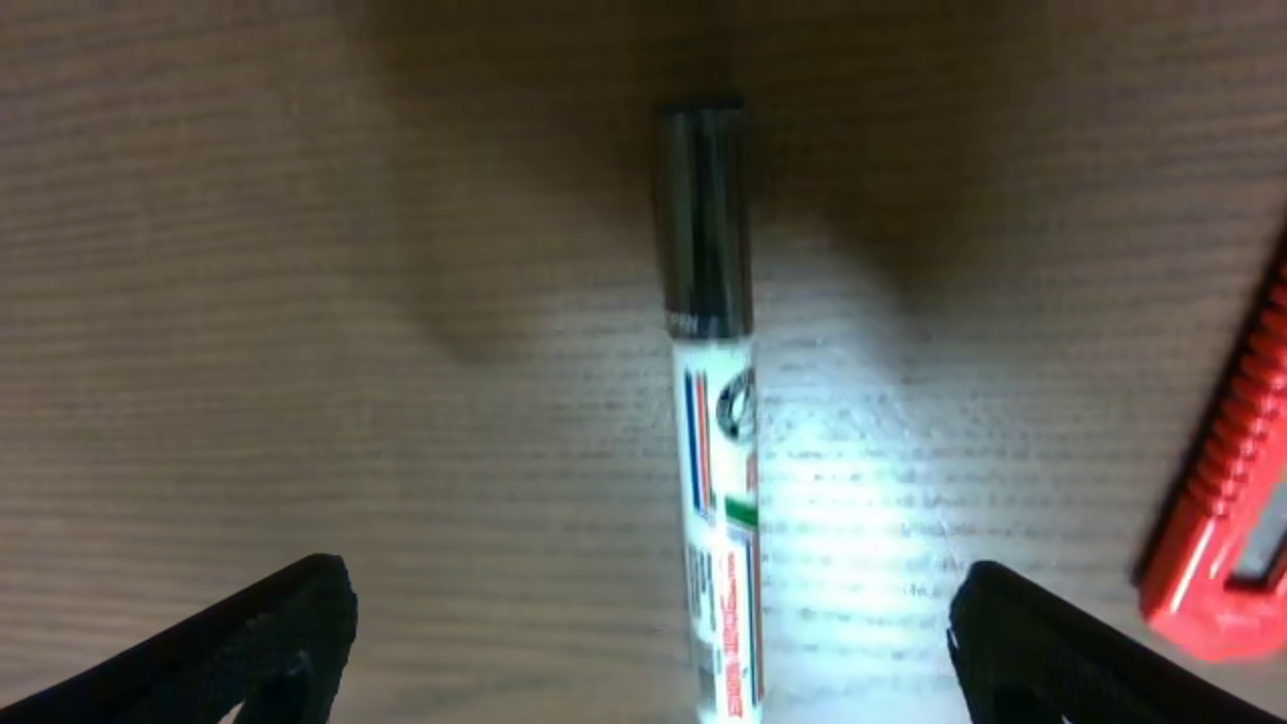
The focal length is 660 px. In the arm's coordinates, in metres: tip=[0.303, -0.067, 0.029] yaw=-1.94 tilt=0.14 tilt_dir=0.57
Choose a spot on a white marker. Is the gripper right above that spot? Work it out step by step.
White marker: at (716, 501)
Where the gripper would land: (665, 457)
Gap right in the picture ≈ 0.010 m
Gap up in the picture ≈ 0.001 m
Picture right, in the arm's axes = (cos(yaw), sin(yaw)) = (cos(-1.94), sin(-1.94)) = (-0.361, -0.933)
Picture up, in the arm's axes = (-sin(yaw), cos(yaw)) = (0.933, -0.361)
Move = gap right * picture right + gap up * picture up = 0.010 * (-0.361, -0.933) + 0.001 * (0.933, -0.361) = (-0.003, -0.010) m
Target = tip + move = (0.303, -0.067) + (-0.003, -0.010) = (0.300, -0.077) m
Length of the move = sqrt((-0.003)^2 + (-0.010)^2) = 0.010 m
Lined up (within 0.02 m)? 0.010 < 0.02, so yes
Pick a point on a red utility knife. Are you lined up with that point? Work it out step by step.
Red utility knife: at (1227, 525)
Where the gripper would land: (665, 457)
Gap right in the picture ≈ 0.101 m
Gap up in the picture ≈ -0.001 m
Picture right, in the arm's axes = (cos(yaw), sin(yaw)) = (cos(-1.94), sin(-1.94)) = (-0.361, -0.933)
Picture up, in the arm's axes = (-sin(yaw), cos(yaw)) = (0.933, -0.361)
Move = gap right * picture right + gap up * picture up = 0.101 * (-0.361, -0.933) + (-0.001) * (0.933, -0.361) = (-0.037, -0.094) m
Target = tip + move = (0.303, -0.067) + (-0.037, -0.094) = (0.266, -0.161) m
Length of the move = sqrt((-0.037)^2 + (-0.094)^2) = 0.101 m
Lined up (within 0.02 m)? 0.101 >= 0.02, so no
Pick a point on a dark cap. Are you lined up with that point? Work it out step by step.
Dark cap: at (702, 212)
Where the gripper would land: (665, 457)
Gap right in the picture ≈ 0.006 m
Gap up in the picture ≈ 0.051 m
Picture right, in the arm's axes = (cos(yaw), sin(yaw)) = (cos(-1.94), sin(-1.94)) = (-0.361, -0.933)
Picture up, in the arm's axes = (-sin(yaw), cos(yaw)) = (0.933, -0.361)
Move = gap right * picture right + gap up * picture up = 0.006 * (-0.361, -0.933) + 0.051 * (0.933, -0.361) = (0.045, -0.024) m
Target = tip + move = (0.303, -0.067) + (0.045, -0.024) = (0.348, -0.091) m
Length of the move = sqrt(0.045^2 + (-0.024)^2) = 0.051 m
Lined up (within 0.02 m)? 0.051 >= 0.02, so no
